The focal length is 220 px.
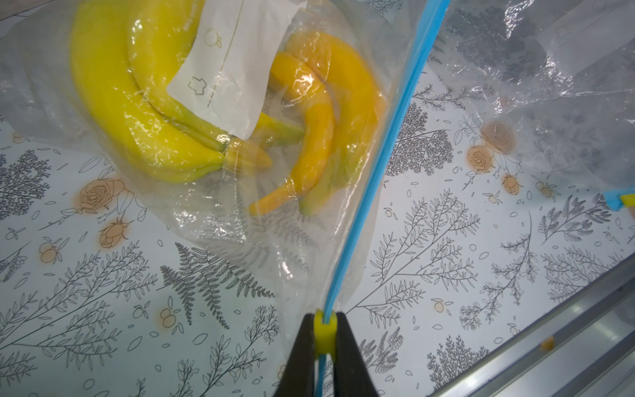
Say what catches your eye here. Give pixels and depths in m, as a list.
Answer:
- yellow slider (324,338): 0.080 m

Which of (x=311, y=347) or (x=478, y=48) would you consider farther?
(x=478, y=48)

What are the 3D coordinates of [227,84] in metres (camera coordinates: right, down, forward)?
(-0.064, -0.072, 0.152)

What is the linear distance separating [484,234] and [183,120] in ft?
0.892

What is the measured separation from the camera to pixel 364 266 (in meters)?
0.192

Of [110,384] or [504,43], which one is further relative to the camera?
[504,43]

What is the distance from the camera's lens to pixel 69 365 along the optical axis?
15.4 cm

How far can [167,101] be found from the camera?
15.2 centimetres

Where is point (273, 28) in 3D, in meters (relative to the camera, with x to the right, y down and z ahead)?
(-0.033, -0.109, 0.155)

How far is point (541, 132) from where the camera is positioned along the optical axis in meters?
0.259

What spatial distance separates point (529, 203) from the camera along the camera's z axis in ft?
0.745

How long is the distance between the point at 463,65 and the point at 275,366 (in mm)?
367

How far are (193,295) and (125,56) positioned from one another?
16.6 cm

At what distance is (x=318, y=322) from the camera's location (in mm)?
85

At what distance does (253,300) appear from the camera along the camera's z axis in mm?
176

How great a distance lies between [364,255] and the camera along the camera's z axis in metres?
0.195

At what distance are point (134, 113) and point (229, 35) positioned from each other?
0.264 feet

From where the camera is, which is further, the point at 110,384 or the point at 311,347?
the point at 110,384
